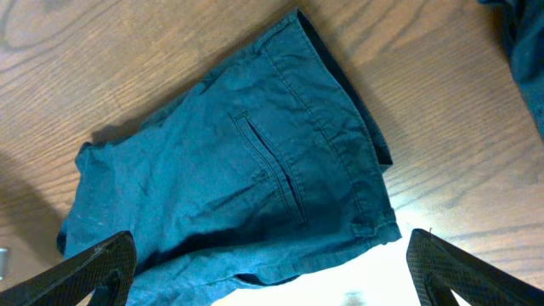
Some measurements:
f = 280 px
If I push the dark cloth at <522, 34> from its right side, will it move toward the centre or away from the centre of the photo?
Answer:
toward the centre
With x growing to the right, is centre_x minus the dark cloth at <522, 34>'s x greater than zero?
Answer:
no
